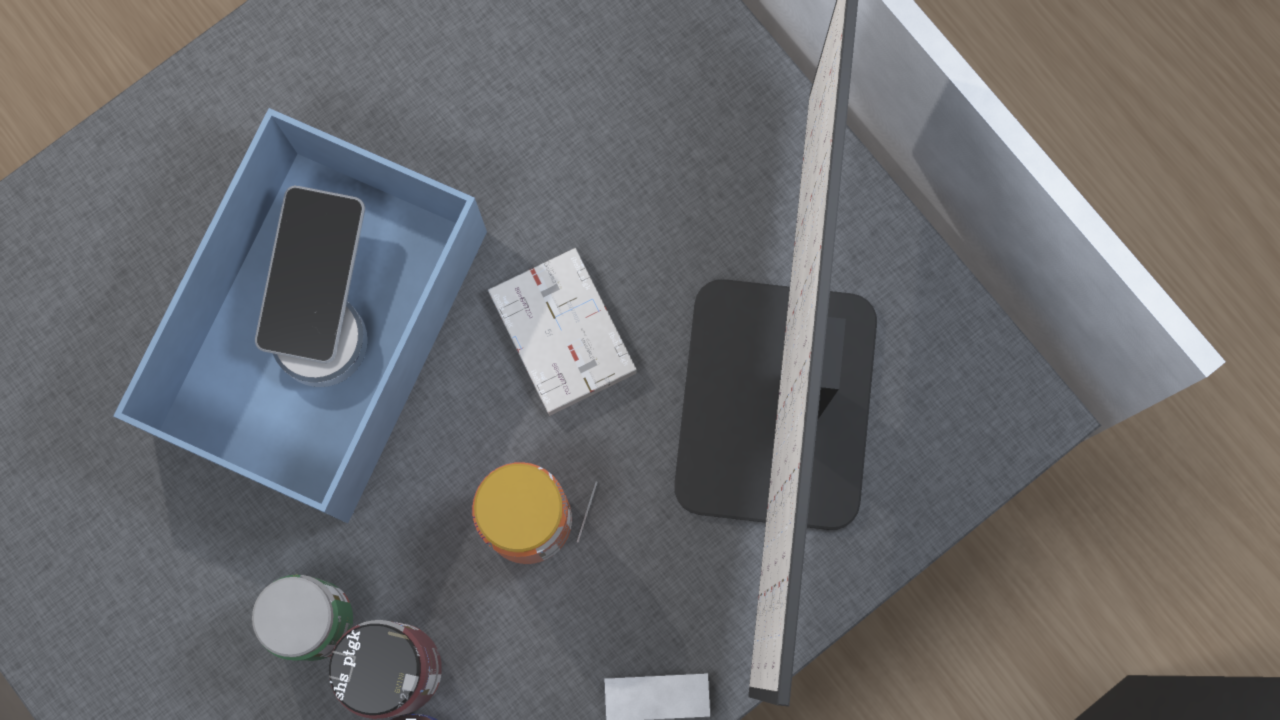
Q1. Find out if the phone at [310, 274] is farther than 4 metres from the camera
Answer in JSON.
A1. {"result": false}

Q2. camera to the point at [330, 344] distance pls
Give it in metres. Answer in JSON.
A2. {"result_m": 1.57}

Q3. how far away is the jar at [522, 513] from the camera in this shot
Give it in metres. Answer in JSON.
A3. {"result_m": 1.47}

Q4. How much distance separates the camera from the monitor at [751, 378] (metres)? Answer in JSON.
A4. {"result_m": 1.61}

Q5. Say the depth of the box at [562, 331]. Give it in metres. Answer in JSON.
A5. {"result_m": 1.60}

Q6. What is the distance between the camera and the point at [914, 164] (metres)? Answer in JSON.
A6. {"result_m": 1.65}

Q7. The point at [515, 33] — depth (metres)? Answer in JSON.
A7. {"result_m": 1.68}

